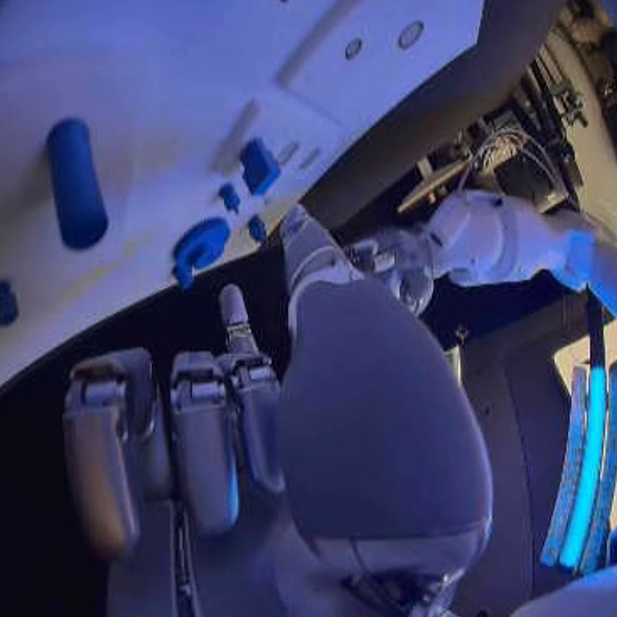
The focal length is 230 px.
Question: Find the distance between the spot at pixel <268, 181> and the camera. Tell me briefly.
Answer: Around 131 mm.

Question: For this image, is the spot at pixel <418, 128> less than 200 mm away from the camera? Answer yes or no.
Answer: No

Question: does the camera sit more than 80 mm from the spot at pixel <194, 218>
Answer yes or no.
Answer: Yes

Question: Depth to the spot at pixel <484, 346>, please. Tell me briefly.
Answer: About 2271 mm.

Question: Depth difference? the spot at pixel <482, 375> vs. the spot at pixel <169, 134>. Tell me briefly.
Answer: 2031 mm.

